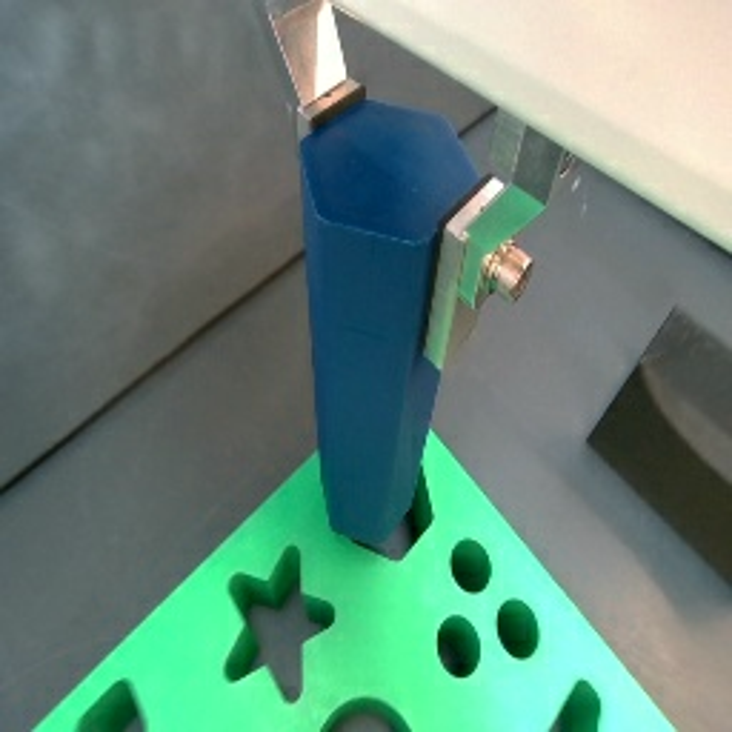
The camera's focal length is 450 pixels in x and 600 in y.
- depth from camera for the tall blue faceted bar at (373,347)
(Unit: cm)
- 13 cm.
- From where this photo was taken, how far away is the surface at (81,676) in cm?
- 26 cm.
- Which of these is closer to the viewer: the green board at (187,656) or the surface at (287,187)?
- The green board at (187,656).
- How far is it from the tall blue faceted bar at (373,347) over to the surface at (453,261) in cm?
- 3 cm.
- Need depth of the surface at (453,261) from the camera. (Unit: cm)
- 11 cm.
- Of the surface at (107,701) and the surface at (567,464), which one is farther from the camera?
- The surface at (567,464).
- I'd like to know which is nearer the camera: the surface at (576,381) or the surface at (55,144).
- The surface at (55,144).
